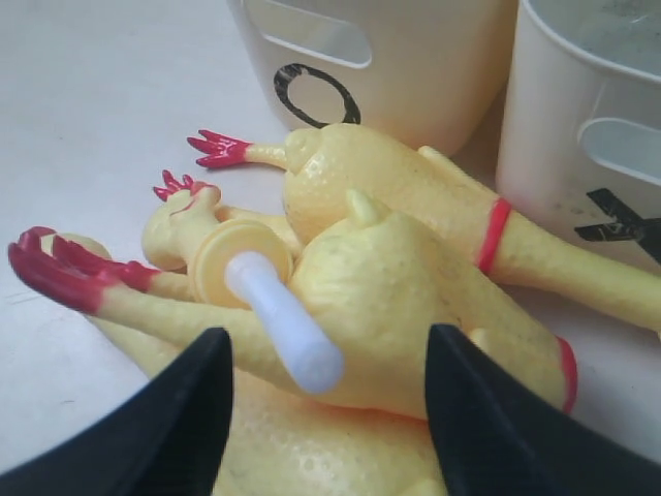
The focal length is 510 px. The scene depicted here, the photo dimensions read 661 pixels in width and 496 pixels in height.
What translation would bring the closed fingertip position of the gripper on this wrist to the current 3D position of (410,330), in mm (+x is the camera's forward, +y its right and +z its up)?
(61, 29, -5)

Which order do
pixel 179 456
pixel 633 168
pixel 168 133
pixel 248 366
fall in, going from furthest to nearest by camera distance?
pixel 168 133 → pixel 633 168 → pixel 248 366 → pixel 179 456

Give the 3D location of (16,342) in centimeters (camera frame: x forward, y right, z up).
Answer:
(31.4, -19.1, -7.1)

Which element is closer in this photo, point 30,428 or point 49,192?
point 30,428

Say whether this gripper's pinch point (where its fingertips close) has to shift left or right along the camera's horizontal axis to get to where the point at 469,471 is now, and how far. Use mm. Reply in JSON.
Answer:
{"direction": "right", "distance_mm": 25}

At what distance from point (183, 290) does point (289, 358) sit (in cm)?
10.5

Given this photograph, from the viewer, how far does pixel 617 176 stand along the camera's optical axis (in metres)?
0.21

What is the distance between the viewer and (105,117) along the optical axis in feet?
1.35

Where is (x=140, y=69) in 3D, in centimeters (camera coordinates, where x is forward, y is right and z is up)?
(43.7, -16.0, 13.3)

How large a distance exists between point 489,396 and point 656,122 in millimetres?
148

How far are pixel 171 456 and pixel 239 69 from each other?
382 mm

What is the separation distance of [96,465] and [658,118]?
19.7 centimetres

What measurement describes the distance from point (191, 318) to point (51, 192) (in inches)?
10.17

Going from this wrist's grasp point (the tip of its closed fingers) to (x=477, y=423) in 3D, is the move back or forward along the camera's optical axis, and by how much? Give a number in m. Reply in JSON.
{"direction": "back", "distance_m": 0.035}

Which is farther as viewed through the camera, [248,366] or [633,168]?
[633,168]

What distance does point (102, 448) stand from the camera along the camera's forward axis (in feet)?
0.23

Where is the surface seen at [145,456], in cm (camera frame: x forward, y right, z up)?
(6.8, -2.5, -3.1)

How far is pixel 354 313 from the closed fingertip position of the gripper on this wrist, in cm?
6.1

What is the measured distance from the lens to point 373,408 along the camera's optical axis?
0.649 feet

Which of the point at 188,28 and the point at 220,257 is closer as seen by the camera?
the point at 220,257

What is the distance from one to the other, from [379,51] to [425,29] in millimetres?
25

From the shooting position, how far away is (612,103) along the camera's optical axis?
0.611 feet

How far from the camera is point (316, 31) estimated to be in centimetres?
26.2

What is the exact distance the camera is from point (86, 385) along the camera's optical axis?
29.2 cm

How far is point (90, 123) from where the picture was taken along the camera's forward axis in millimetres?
410

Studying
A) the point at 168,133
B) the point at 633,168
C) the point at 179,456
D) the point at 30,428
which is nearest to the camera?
the point at 179,456

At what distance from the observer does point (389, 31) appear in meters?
0.23
